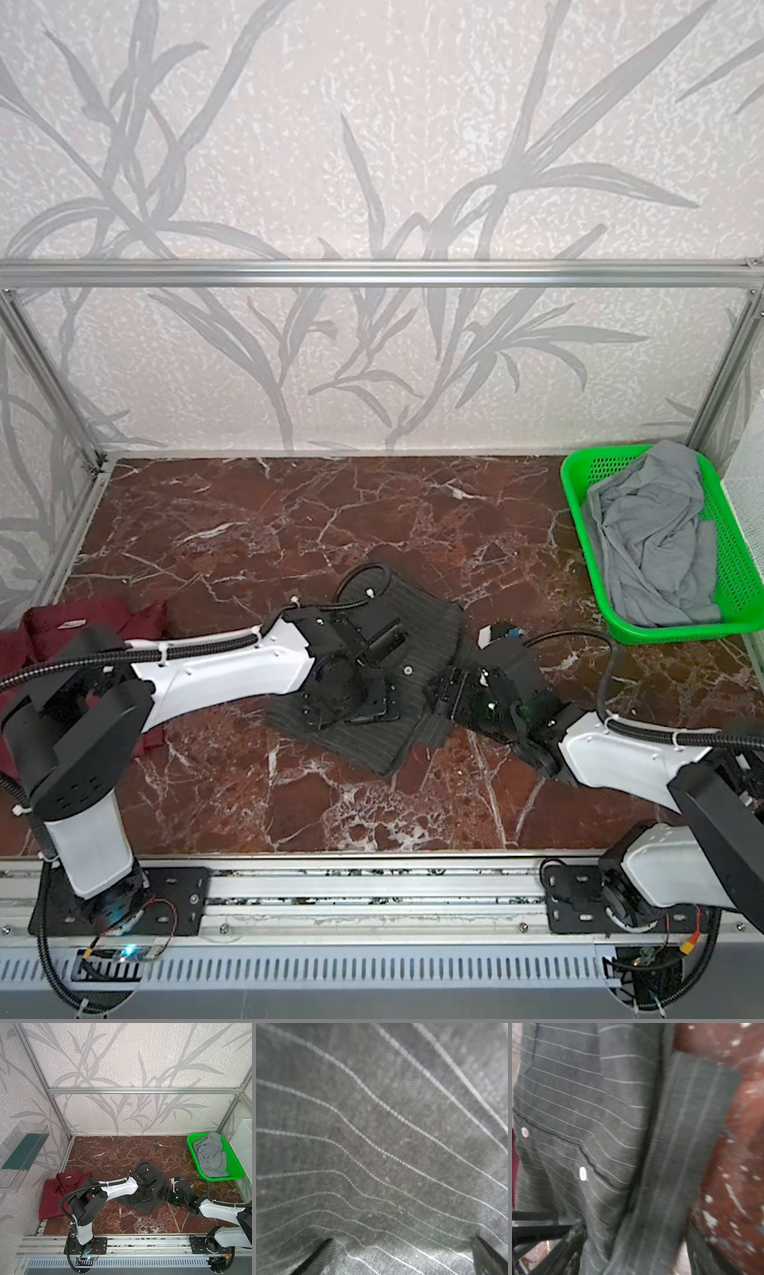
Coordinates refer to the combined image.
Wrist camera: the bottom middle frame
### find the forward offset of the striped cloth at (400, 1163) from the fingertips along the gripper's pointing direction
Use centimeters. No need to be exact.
1 centimeter.

